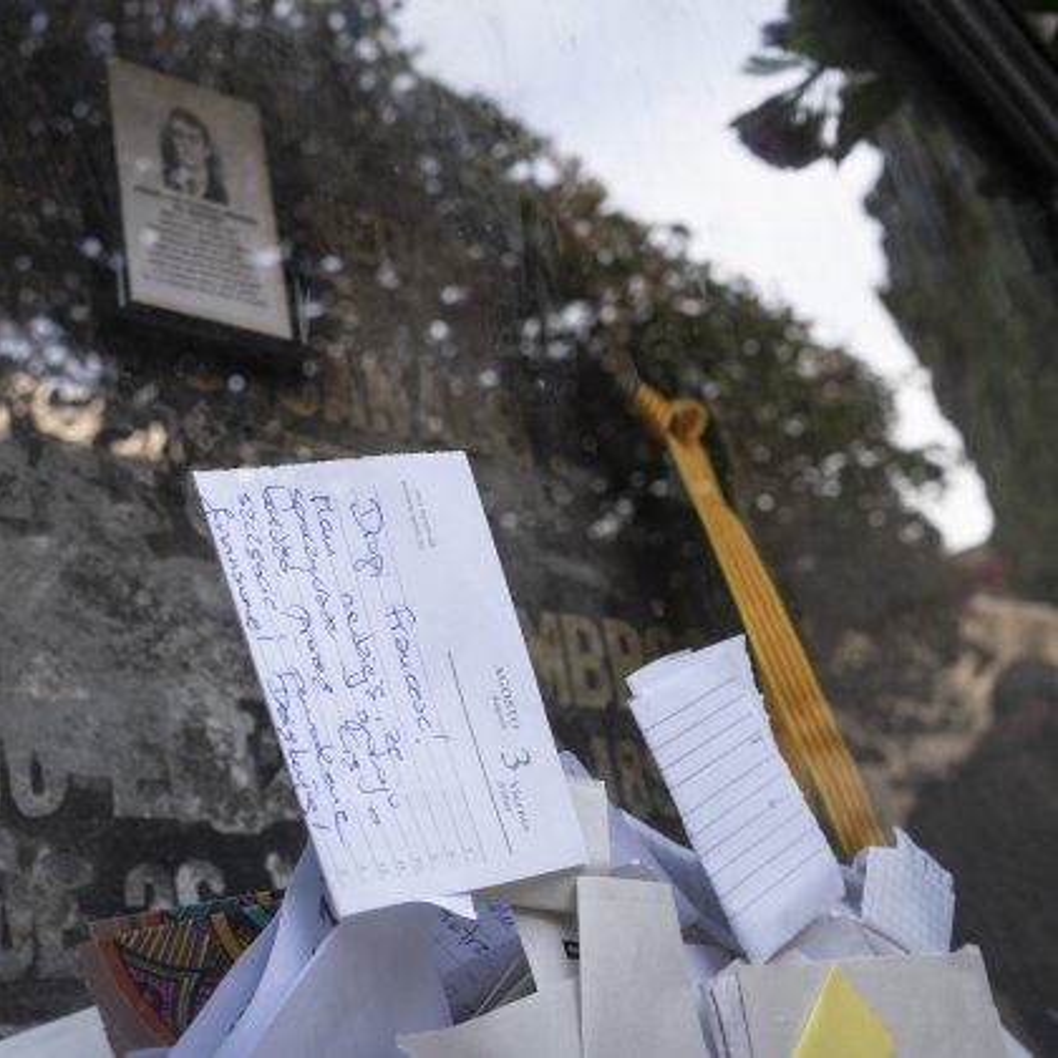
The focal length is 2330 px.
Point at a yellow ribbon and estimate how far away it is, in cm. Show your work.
Pixel: (767, 631)
Opposite edges: (641, 384), (862, 847)
Span in pixels = sqrt((862 - 641)^2 + (847 - 384)^2) = 513 px
Real span ≈ 23.5 cm
Distance from the camera = focal length * real span / span in pixels = 2330 * 23.5 / 513 = 106.7 cm
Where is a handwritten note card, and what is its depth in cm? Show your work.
Pixel: (394, 676)
Opposite edges: (308, 464), (479, 882)
Span in pixels = sqrt((479 - 308)^2 + (882 - 464)^2) = 452 px
Real span ≈ 13.8 cm
Distance from the camera = focal length * real span / span in pixels = 2330 * 13.8 / 452 = 71.1 cm
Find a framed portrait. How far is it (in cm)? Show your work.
Pixel: (197, 202)
Opposite edges: (147, 69), (248, 331)
Span in pixels = sqrt((248 - 147)^2 + (331 - 69)^2) = 281 px
Real span ≈ 13.4 cm
Distance from the camera = focal length * real span / span in pixels = 2330 * 13.4 / 281 = 111.1 cm
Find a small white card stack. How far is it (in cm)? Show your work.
Pixel: (736, 794)
Opposite edges: (676, 656), (794, 933)
Span in pixels = sqrt((794 - 676)^2 + (933 - 656)^2) = 301 px
Real span ≈ 9.9 cm
Distance from the camera = focal length * real span / span in pixels = 2330 * 9.9 / 301 = 76.6 cm
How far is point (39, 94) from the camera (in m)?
1.080
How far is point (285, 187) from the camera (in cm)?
114.5
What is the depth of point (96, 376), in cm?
105.5
